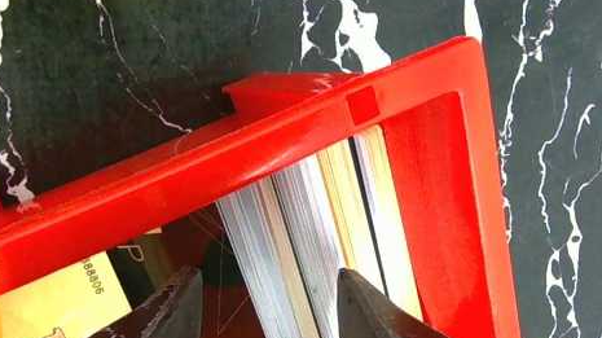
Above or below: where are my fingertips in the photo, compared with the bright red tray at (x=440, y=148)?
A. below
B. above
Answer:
A
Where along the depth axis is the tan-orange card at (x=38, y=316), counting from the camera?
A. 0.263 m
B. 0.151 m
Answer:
B
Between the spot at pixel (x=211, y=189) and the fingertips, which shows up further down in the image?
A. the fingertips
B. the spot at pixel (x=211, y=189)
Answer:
A
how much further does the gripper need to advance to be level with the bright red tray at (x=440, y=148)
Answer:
0.015 m
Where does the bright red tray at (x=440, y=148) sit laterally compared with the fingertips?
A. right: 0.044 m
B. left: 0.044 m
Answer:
A
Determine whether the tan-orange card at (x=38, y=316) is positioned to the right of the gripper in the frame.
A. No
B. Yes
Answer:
A
